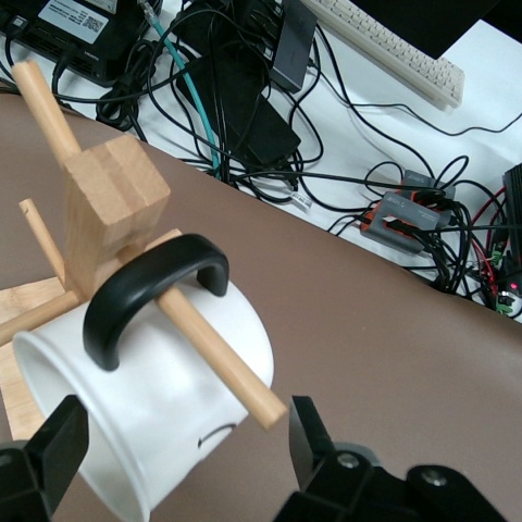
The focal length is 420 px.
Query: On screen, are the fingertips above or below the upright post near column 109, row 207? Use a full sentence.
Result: The fingertips appear below the upright post near column 109, row 207 in the shot.
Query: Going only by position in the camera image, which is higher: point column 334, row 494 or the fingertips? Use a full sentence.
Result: In the camera image, the fingertips appear higher than point column 334, row 494.
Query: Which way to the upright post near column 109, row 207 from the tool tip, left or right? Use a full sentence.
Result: For alignment with the upright post near column 109, row 207, the direction of travel is left.
